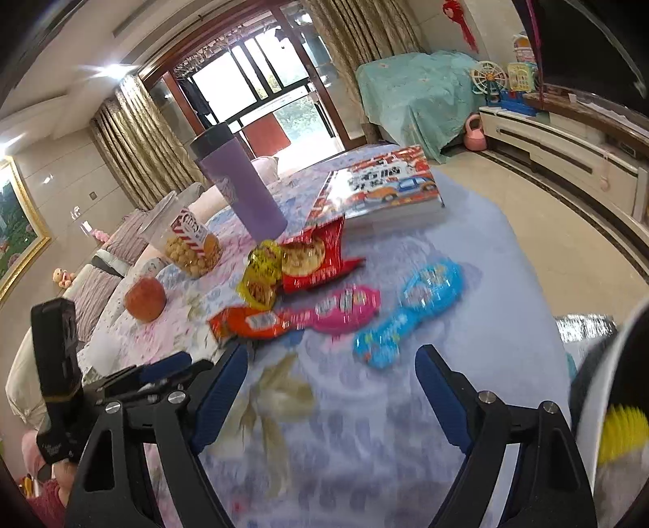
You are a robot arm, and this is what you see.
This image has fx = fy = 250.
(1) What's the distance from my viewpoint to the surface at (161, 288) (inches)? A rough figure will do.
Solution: That's 17 inches.
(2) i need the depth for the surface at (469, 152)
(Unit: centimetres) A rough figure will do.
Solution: 141 centimetres or so.
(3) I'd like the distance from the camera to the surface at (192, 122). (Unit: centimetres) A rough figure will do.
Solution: It's about 201 centimetres away.
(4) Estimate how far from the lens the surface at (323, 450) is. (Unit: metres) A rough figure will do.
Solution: Somewhere near 0.13 metres.
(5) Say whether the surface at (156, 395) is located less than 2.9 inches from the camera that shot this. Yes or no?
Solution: no
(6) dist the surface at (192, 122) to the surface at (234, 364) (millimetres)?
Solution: roughly 2954 millimetres
